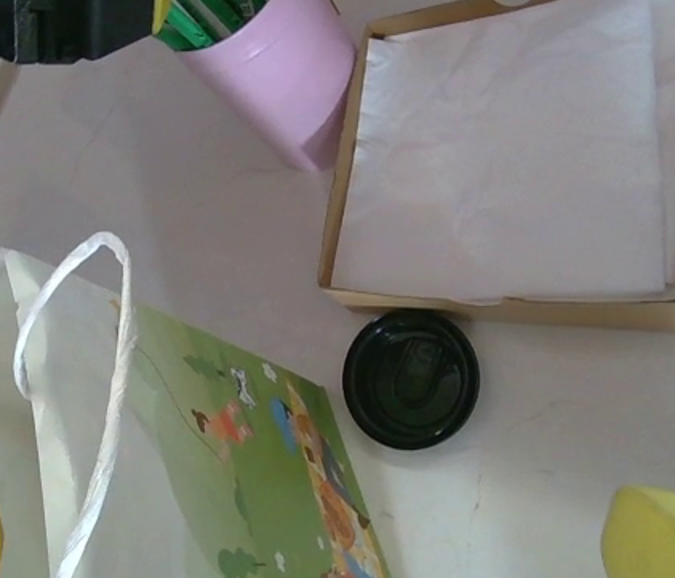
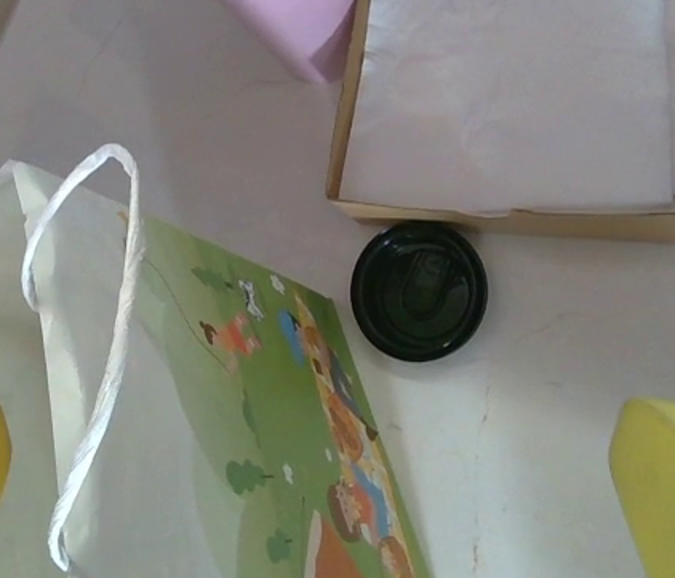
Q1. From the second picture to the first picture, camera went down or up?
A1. Up

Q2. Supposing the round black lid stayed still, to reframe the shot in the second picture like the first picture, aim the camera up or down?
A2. Up

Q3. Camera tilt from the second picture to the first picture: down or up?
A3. Up

